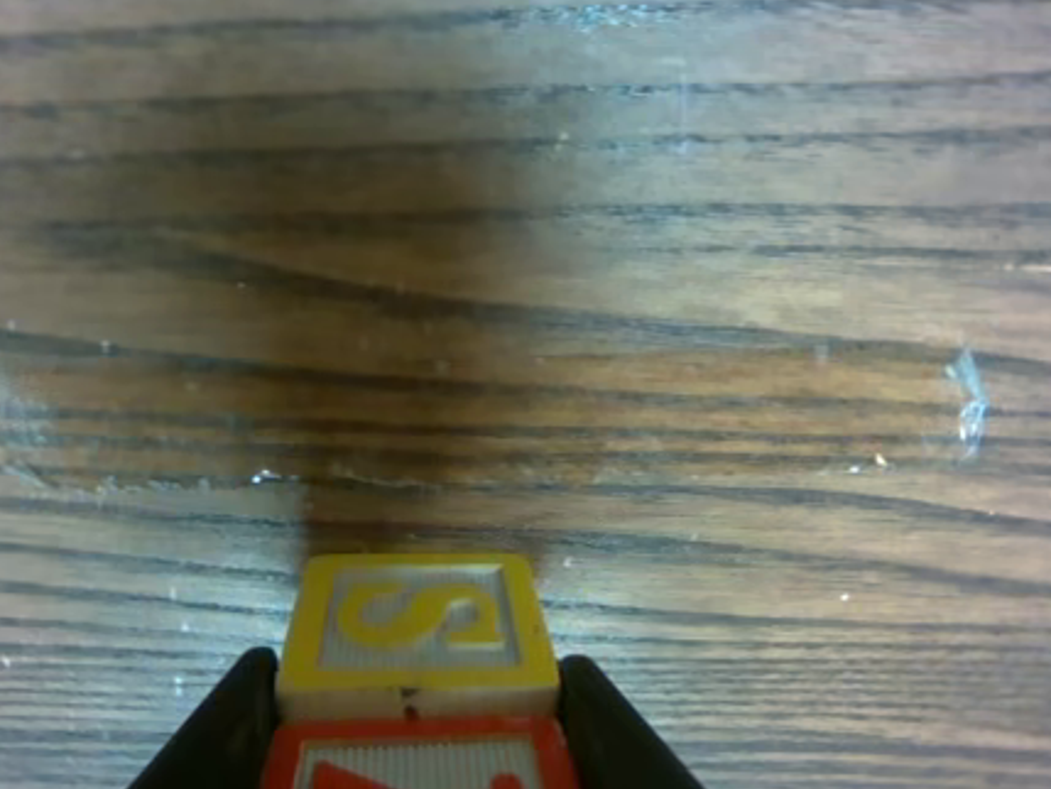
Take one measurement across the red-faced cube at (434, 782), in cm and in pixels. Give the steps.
True size ≈ 2.9 cm
Opposite edges: (263, 782), (574, 782)
Apparent size = 574 − 263 = 311 px
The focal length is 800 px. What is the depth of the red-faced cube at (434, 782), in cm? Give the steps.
Distance = focal length × true size ÷ apparent size = 800 × 2.9 ÷ 311 = 7.5 cm
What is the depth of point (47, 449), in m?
0.105
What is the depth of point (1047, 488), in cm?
11.1
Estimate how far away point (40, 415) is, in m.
0.104
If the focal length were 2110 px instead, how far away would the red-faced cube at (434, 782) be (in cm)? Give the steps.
Distance = focal length × true size ÷ apparent size = 2110 × 2.9 ÷ 311 = 19.7 cm
